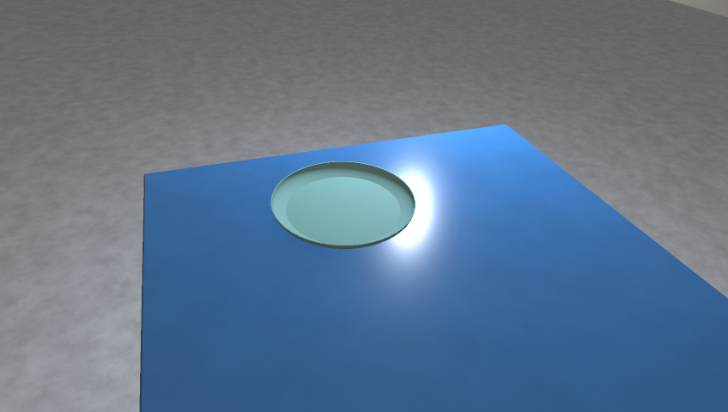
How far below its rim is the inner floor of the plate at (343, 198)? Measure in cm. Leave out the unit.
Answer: 1.4
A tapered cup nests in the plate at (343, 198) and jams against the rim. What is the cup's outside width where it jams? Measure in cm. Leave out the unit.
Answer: 17.4
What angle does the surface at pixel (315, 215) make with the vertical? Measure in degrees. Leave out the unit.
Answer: 90
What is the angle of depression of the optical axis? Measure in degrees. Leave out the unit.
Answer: 36
